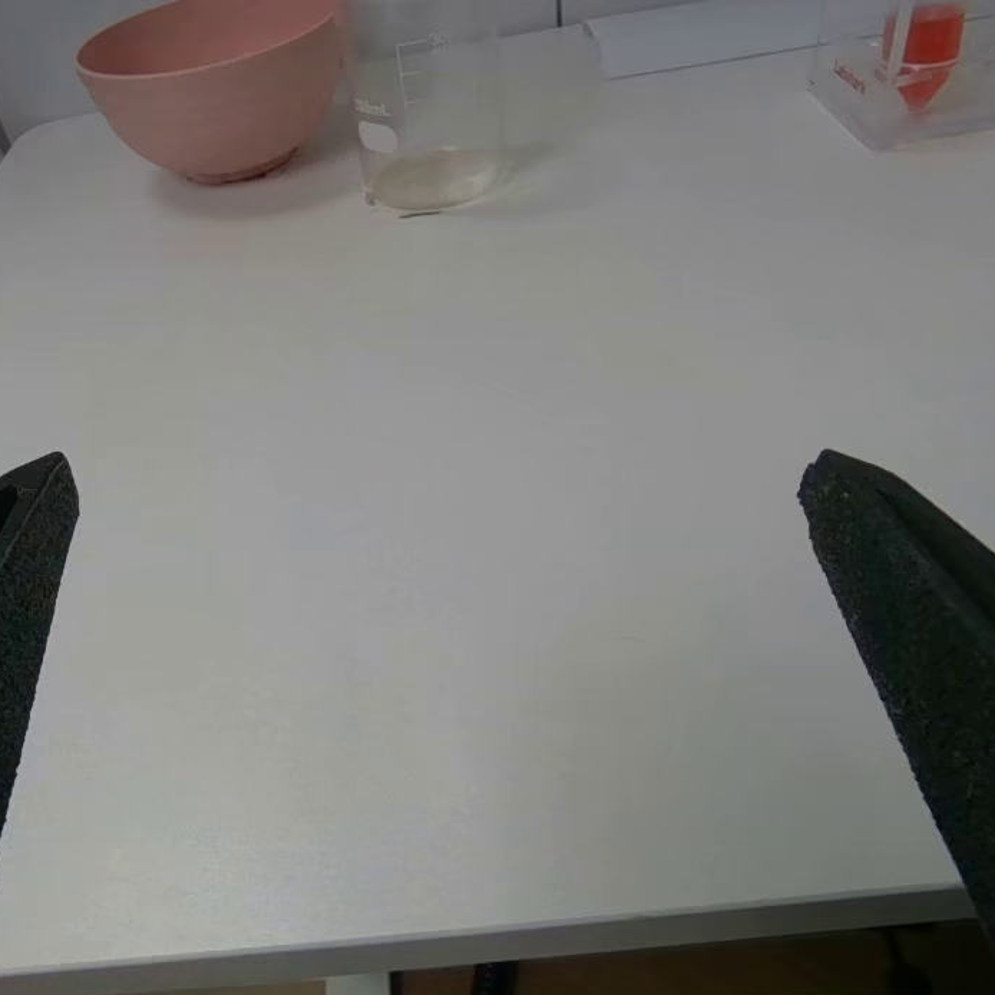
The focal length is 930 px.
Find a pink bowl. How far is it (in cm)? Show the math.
Pixel: (212, 73)
Edges: (91, 91), (333, 91)
Size in pixels = 333 - 91 = 242 px
True size ≈ 12.5 cm
Depth = focal length * true size / size in pixels = 930 * 12.5 / 242 = 48.0 cm
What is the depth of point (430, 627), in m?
0.274
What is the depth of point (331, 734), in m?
0.254
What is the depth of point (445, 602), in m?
0.279
